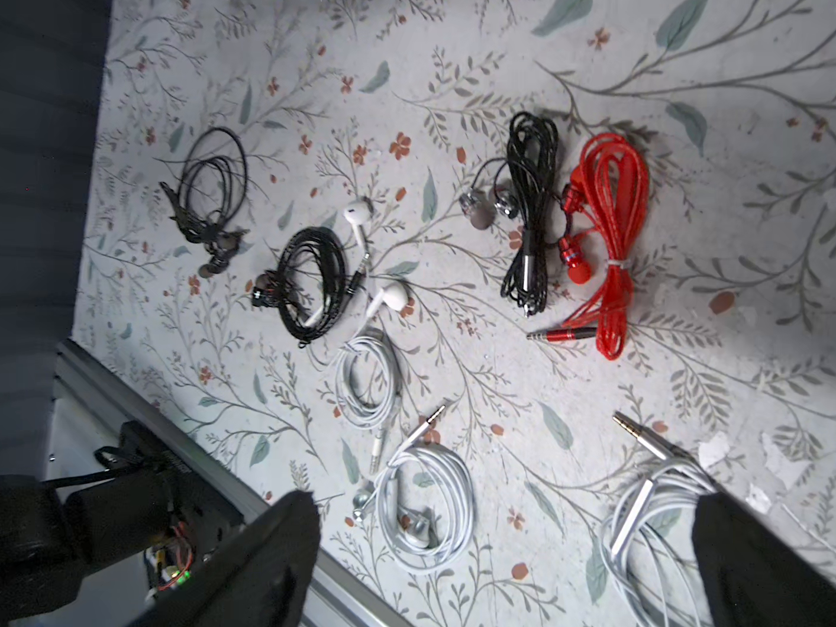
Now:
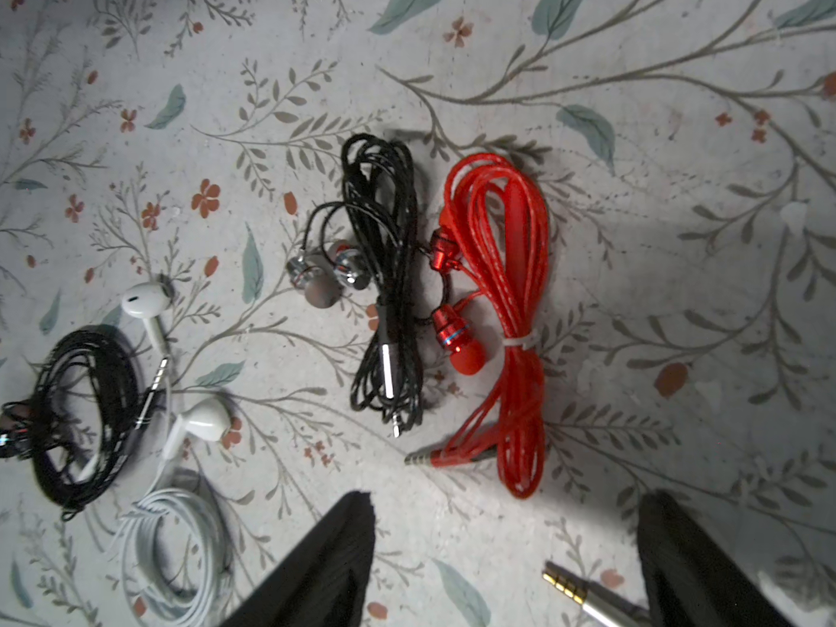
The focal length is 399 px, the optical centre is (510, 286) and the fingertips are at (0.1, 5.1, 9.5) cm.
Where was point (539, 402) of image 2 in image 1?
[626, 306]
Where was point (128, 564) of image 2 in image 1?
[332, 383]
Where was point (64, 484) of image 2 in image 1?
[298, 327]
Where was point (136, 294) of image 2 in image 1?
[353, 207]
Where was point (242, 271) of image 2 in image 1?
[422, 200]
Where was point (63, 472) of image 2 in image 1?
[296, 320]
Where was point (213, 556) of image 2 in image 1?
[393, 382]
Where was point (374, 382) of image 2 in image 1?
[516, 279]
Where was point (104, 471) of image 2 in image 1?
[324, 321]
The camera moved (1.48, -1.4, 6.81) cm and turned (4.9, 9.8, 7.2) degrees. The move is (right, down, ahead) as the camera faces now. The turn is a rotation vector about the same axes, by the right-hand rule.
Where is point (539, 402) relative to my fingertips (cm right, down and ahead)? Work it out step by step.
In image 1: (626, 306)
Lens distortion: small
Corrected for the turn = (626, 306) rotated by (-4.9, -9.8, -7.2) degrees = (559, 329)
Disparity in y = 329 - 402 = -73 px
Pixels from centre = 329 - 286 = 43 px
Depth = (focal length * move down - pixels from centre * move ahead) / disparity = (399 * (-1.4) - 43 * 6.81) / (-73) = (-558.6 - 292.83) / (-73) = -851.43 / (-73) = 11.7 cm
Right of the camera: about 0.8 cm
Down from the camera: about 3.2 cm
Offset = (right, down, depth) - fingertips = (0.8, 3.2, 11.7) - (0.1, 5.1, 9.5) = (0.7, -1.9, 2.2) cm
Would closing now pinch that exact spot? no
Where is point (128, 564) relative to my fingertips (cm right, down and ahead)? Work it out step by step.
In image 1: (332, 383)
Lens distortion: small
Corrected for the turn = (332, 383) rotated by (-4.9, -9.8, -7.2) degrees = (254, 461)
Disparity in x = 254 - 128 = 126 px
Pixels from centre = 254 - 510 = -256 px
Depth = (focal length * move right - pixels from centre * move ahead) / disparity = (399 * 1.48 - (-256) * 6.81) / 126 = (590.52 - (-1743.36)) / 126 = 2333.88 / 126 = 18.5 cm
Right of the camera: about -17.7 cm
Down from the camera: about 12.1 cm
Offset = (right, down, depth) - fingertips = (-17.7, 12.1, 18.5) - (0.1, 5.1, 9.5) = (-17.8, 7.0, 9.0) cm
Would closing now pinch that exact spot? no
